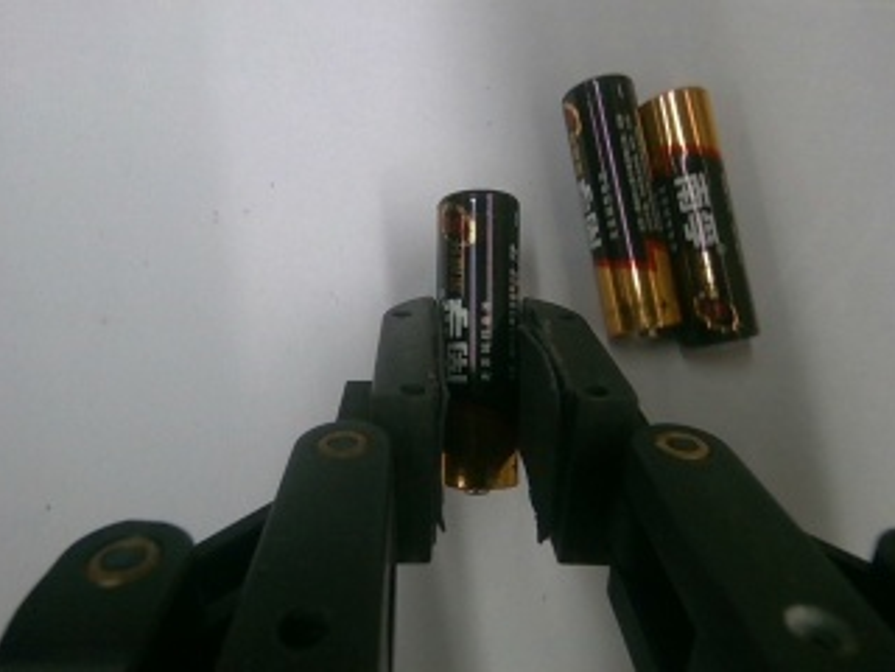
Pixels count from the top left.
The black-and-gold AA battery at 476,214: how wide? -> Around 11 mm, I'd say.
What distance separates the black-and-gold AA battery at 476,214 from the camera? -> The depth is 90 mm.
